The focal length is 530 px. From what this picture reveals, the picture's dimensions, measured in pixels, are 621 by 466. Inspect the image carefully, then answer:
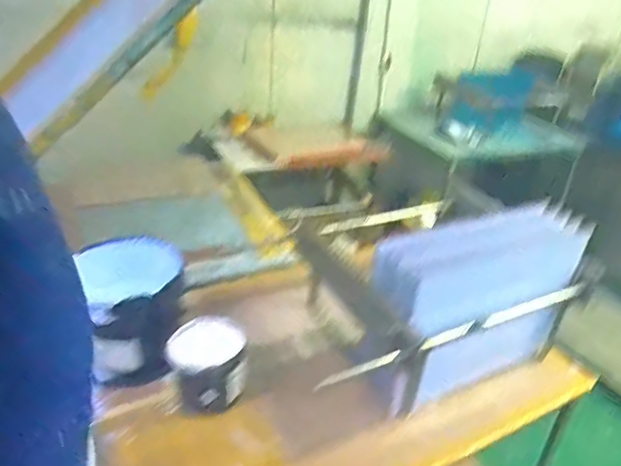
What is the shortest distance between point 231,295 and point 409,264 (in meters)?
0.552

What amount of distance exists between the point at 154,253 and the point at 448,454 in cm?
62.9

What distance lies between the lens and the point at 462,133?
84.40 inches

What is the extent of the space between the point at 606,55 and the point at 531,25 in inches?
14.17

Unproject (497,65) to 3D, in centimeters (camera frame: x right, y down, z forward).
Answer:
(89.8, -80.4, 250.2)

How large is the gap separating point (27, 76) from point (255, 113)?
909 mm

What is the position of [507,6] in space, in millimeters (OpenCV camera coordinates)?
(875, -1006, 2318)

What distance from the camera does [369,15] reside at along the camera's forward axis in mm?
2127

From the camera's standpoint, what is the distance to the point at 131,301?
2.914ft

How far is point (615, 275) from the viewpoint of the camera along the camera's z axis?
7.442ft

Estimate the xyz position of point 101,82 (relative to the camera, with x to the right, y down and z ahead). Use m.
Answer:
(-0.347, -0.251, 0.918)

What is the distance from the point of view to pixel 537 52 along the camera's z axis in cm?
242.7

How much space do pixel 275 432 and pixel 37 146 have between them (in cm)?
62.9

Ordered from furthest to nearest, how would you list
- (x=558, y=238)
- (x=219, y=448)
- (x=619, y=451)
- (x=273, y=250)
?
(x=619, y=451), (x=273, y=250), (x=558, y=238), (x=219, y=448)

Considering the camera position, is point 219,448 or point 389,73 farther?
point 389,73

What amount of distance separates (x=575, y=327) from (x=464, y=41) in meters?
1.329

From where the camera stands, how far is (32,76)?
1471 mm

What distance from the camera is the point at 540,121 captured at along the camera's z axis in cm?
221.3

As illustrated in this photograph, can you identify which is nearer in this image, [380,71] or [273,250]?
[273,250]

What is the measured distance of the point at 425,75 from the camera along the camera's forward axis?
7.743ft

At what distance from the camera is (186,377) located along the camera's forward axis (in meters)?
0.853

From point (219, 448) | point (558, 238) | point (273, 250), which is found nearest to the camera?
point (219, 448)
